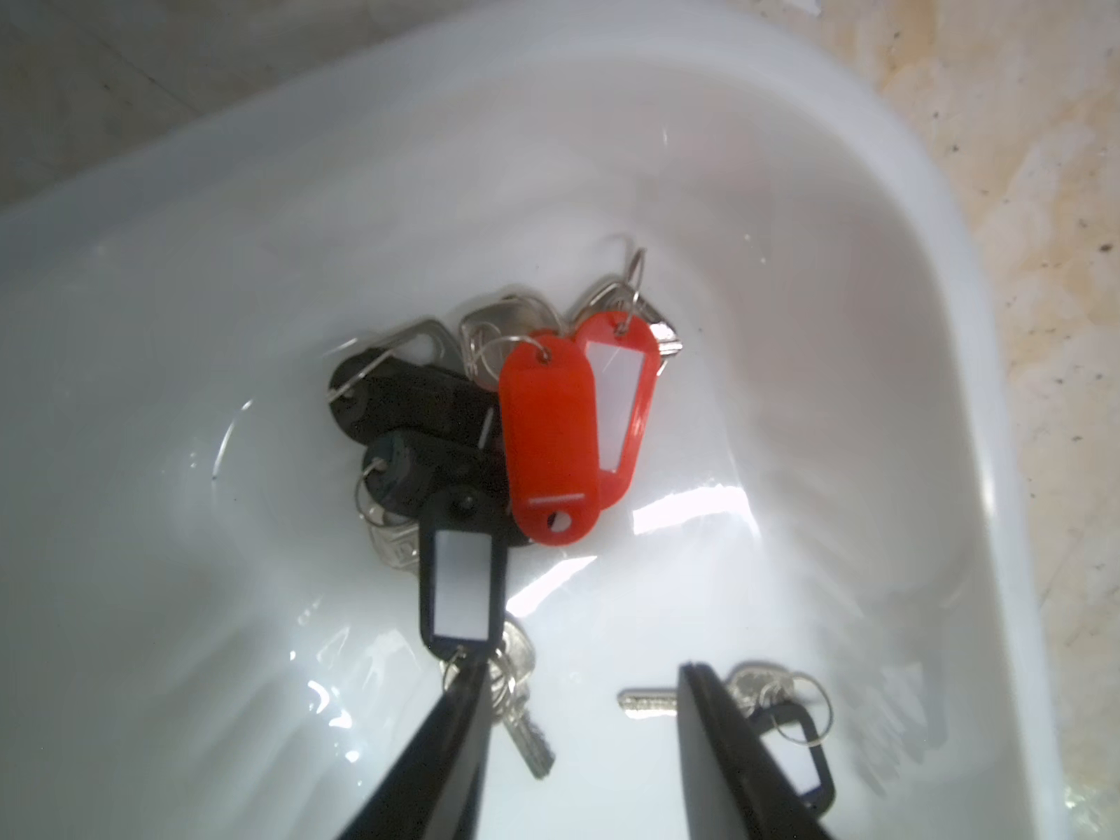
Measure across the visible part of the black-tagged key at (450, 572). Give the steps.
True span: about 2.1 cm
Opposite edges: (420, 573), (505, 572)
Span in pixels = sqrt((505 - 420)^2 + (573 - 572)^2) = 85 px
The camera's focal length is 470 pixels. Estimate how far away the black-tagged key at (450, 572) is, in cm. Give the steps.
Depth = focal length * true span / span in pixels = 470 * 2.1 / 85 = 11.6 cm
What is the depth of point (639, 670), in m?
0.14
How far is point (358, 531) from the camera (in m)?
0.12
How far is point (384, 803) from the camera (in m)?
0.06
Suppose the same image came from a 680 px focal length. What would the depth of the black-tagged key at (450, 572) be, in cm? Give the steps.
Depth = focal length * true span / span in pixels = 680 * 2.1 / 85 = 16.8 cm
